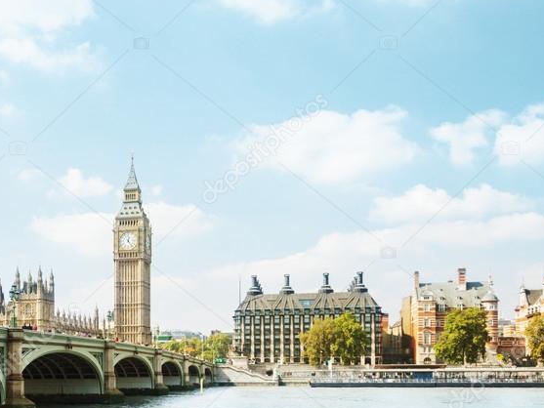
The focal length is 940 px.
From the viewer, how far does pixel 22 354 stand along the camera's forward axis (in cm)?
6123

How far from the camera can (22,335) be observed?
194 feet

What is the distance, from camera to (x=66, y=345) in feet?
234

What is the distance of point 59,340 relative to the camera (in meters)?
69.2
